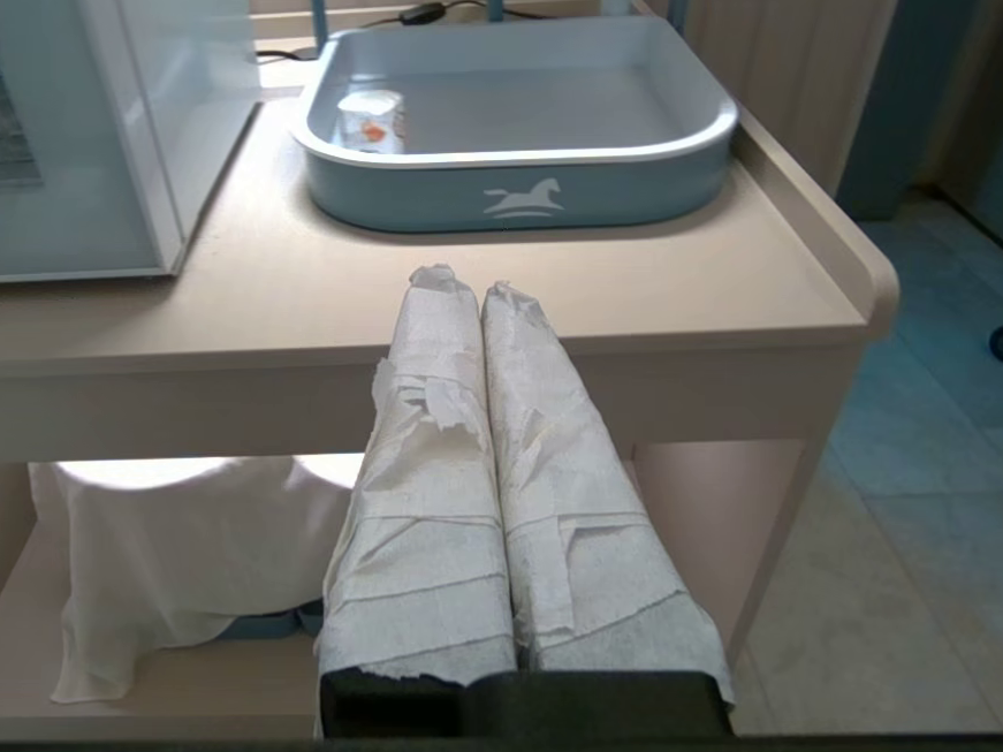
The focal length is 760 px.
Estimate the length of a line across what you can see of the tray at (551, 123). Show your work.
Physical size ≈ 33.0 cm
Edge pixels: (294, 133), (737, 116)
Size in the image = √((737 - 294)² + (133 - 116)²) = 443 px
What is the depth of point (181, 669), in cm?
82.5
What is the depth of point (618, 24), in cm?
77.3
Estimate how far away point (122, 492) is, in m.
0.723
